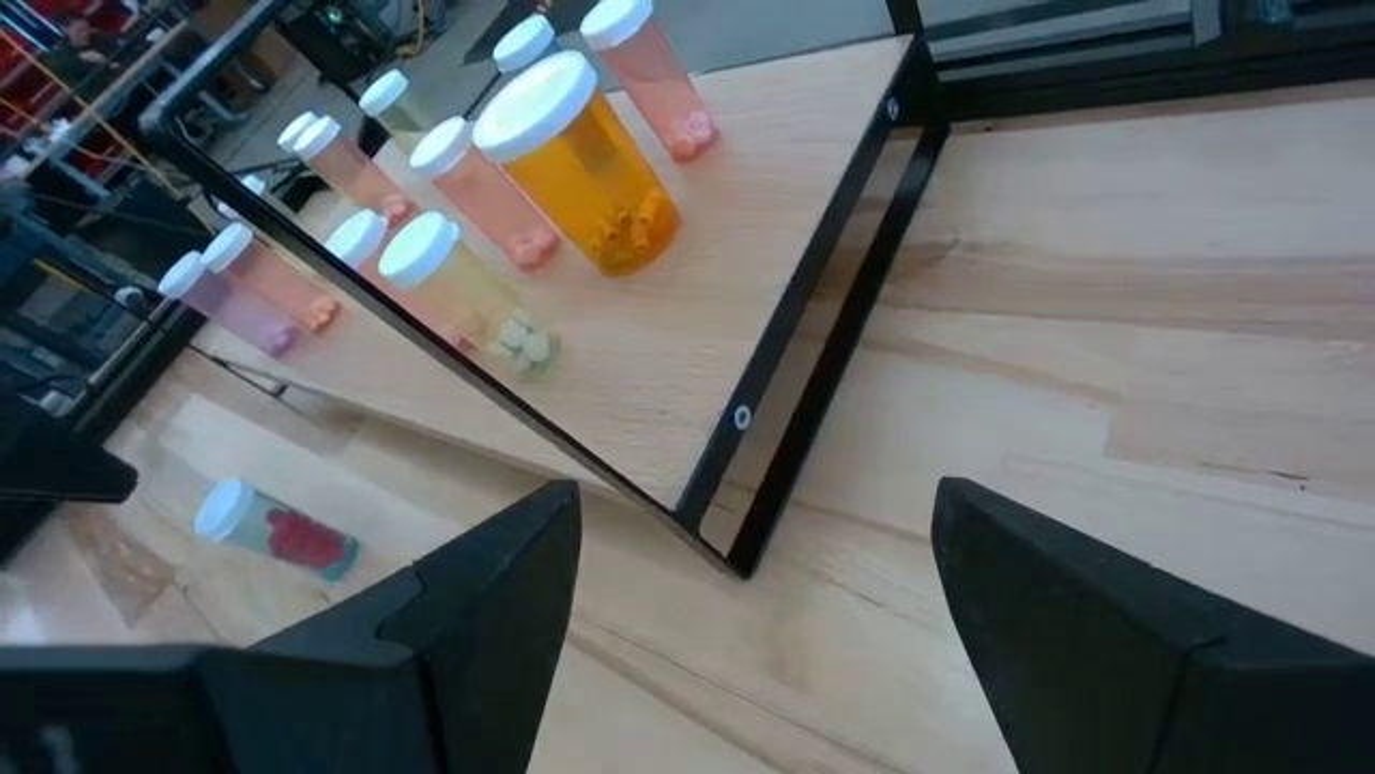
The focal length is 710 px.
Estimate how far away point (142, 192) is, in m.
1.499
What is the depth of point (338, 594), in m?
0.287
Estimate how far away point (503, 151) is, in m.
0.196
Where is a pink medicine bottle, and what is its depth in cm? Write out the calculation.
Pixel: (624, 33)
Edge pixels: (628, 94), (676, 58)
Size in the image = √((676 − 628)² + (94 − 58)²) = 60 px
Physical size ≈ 2.0 cm
Distance from the camera = focal length × physical size ÷ size in the image = 710 × 2.0 ÷ 60 = 23.7 cm
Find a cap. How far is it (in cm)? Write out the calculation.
Pixel: (542, 99)
Edge pixels: (479, 148), (590, 64)
Size in the image = √((590 − 479)² + (148 − 64)²) = 139 px
Physical size ≈ 3.9 cm
Distance from the camera = focal length × physical size ÷ size in the image = 710 × 3.9 ÷ 139 = 19.9 cm
